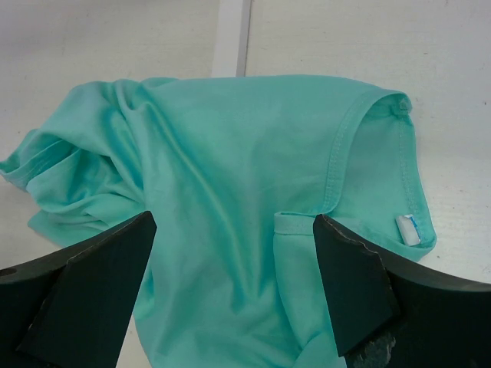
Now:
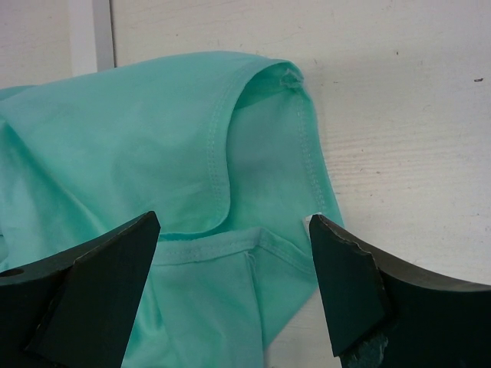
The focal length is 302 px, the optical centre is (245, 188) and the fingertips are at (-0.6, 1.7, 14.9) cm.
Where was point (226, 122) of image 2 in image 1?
[353, 131]
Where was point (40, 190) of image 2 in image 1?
[176, 163]
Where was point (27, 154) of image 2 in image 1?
[164, 132]
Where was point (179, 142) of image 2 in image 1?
[311, 138]
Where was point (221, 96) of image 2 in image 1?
[350, 110]
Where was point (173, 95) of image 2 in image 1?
[309, 102]
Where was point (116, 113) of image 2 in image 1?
[259, 108]
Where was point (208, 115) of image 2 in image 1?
[337, 123]
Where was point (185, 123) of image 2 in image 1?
[318, 125]
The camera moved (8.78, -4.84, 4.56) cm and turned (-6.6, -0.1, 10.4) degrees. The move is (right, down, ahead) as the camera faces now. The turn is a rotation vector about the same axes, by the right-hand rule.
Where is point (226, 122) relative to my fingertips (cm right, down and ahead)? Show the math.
Match in image 1: (353, 131)
Lens distortion: small
With the camera's turn undone = (353, 131) rotated by (6.6, 0.1, -10.4) degrees = (341, 75)
Shift in x = 341 - 226 = 115 px
Pixels from centre = 341 - 245 = 96 px
Depth = (focal length * move right - pixels from centre * move ahead) / shift = (302 * 8.78 - 96 * 4.56) / 115 = (2651.56 - 437.76) / 115 = 2213.8 / 115 = 19.3 cm
Right of the camera = (x - centre x) * depth / focal length = (226 - 245) * 19.3 / 302 = -1.2 cm
Down from the camera = (y - centre y) * depth / focal length = (122 - 188) * 19.3 / 302 = -4.2 cm
From the fingertips = (right, down, depth) - fingertips = (-1.2, -4.2, 19.3) - (-0.6, 1.7, 14.9) = (-0.6, -5.9, 4.4) cm
Would closing now pinch that exact spot? no
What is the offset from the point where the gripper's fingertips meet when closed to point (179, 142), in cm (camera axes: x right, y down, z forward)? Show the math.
Match in image 1: (311, 138)
Lens distortion: small
With the camera's turn undone = (311, 138) rotated by (6.6, 0.1, -10.4) degrees = (300, 90)
Shift in x = 300 - 179 = 121 px
Pixels from centre = 300 - 245 = 55 px
Depth = (focal length * move right - pixels from centre * move ahead) / shift = (302 * 8.78 - 55 * 4.56) / 121 = (2651.56 - 250.8) / 121 = 2400.76 / 121 = 19.8 cm
Right of the camera = (x - centre x) * depth / focal length = (179 - 245) * 19.8 / 302 = -4.3 cm
Down from the camera = (y - centre y) * depth / focal length = (142 - 188) * 19.8 / 302 = -3.0 cm
From the fingertips = (right, down, depth) - fingertips = (-4.3, -3.0, 19.8) - (-0.6, 1.7, 14.9) = (-3.7, -4.7, 4.9) cm
Would closing now pinch that exact spot? no
